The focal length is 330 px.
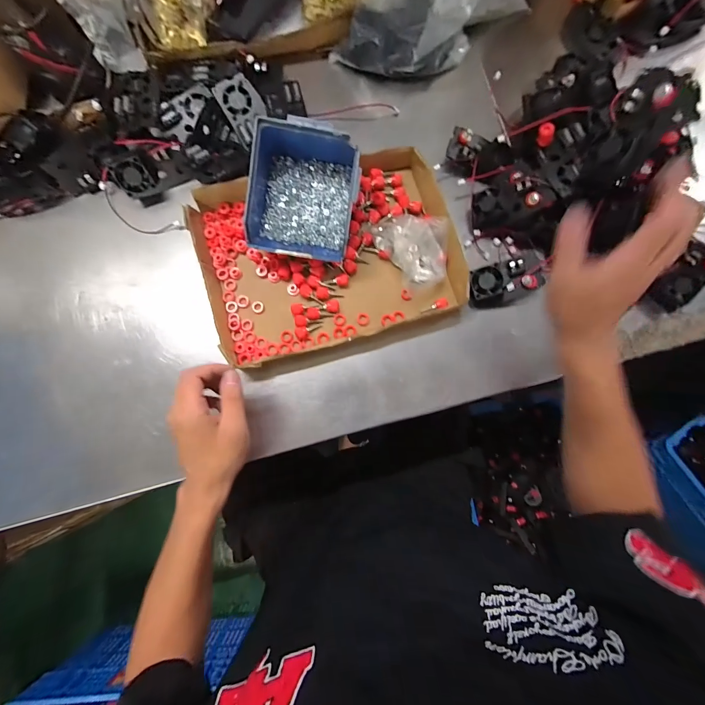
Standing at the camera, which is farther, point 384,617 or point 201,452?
point 384,617

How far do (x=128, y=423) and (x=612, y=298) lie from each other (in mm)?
552

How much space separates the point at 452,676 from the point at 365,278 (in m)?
0.544

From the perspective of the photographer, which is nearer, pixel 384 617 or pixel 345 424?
pixel 345 424

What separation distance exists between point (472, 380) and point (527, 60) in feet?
2.175

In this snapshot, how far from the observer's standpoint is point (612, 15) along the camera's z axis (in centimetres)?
50.2

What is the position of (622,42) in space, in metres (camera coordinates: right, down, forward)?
(0.431, -0.495, 0.519)

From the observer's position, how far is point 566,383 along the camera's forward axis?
14.10 inches

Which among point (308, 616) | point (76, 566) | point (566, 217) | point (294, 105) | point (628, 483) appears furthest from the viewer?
point (76, 566)

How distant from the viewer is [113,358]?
0.425 m

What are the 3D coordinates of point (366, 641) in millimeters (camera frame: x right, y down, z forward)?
(20, 423, 476)

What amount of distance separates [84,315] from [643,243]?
619 millimetres

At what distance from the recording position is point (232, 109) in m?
0.443

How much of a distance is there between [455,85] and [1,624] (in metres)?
1.995

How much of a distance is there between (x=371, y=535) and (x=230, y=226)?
0.513 m

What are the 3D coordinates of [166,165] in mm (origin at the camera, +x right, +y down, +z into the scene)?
(-247, -248, 432)

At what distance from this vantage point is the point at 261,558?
56.6 cm

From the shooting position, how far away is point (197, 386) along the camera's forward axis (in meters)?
0.323

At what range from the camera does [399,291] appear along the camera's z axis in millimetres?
433

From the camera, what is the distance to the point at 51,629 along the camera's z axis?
3.496 ft

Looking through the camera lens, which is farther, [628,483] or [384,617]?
[384,617]

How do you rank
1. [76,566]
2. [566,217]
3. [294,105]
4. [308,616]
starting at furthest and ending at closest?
[76,566], [308,616], [294,105], [566,217]

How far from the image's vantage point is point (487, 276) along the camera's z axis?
427 mm
